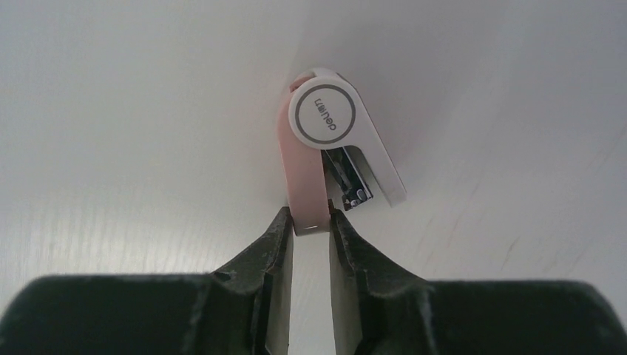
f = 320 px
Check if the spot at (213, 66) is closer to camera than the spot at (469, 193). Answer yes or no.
yes
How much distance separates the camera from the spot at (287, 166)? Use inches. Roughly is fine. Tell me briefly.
It's 5 inches away.
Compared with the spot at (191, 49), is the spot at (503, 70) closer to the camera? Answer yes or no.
no
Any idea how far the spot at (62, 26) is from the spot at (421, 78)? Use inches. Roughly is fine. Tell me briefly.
roughly 6 inches
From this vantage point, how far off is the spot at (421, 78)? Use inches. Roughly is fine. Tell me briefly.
Estimated at 5 inches.
